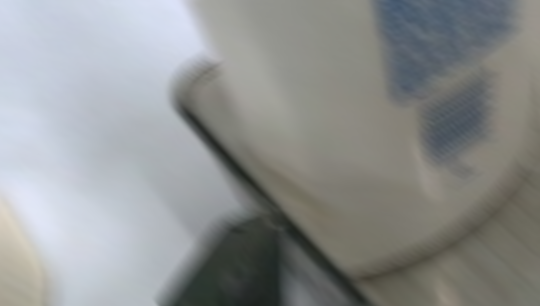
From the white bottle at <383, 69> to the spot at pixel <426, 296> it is 9.8 centimeters.
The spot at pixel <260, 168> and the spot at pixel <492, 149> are 7.1 centimeters apart.
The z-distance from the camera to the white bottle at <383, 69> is 13.1 centimeters.
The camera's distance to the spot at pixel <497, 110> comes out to 16.0 centimeters.
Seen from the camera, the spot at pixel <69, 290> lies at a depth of 23.7 centimeters.
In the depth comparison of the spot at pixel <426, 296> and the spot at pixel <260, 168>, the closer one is the spot at pixel <260, 168>.
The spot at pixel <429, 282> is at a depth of 19.8 centimeters.
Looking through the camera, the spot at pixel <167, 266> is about 23.2 centimeters away.
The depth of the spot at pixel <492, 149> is 17.3 centimeters.
